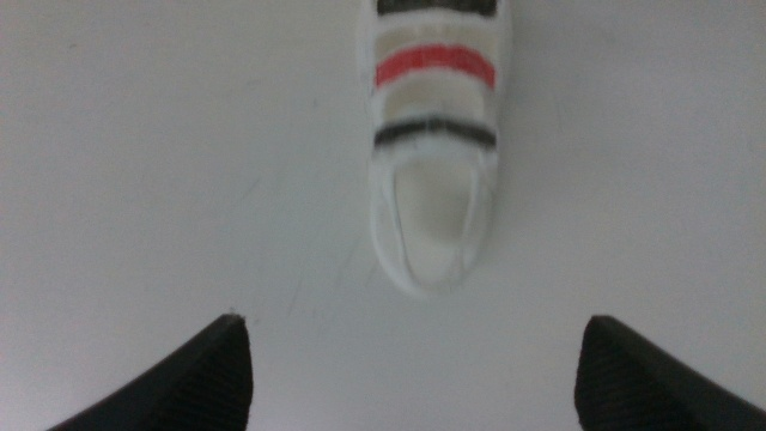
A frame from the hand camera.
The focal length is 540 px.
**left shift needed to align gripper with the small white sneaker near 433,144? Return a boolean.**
false

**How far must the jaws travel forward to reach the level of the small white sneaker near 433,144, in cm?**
8.6 cm

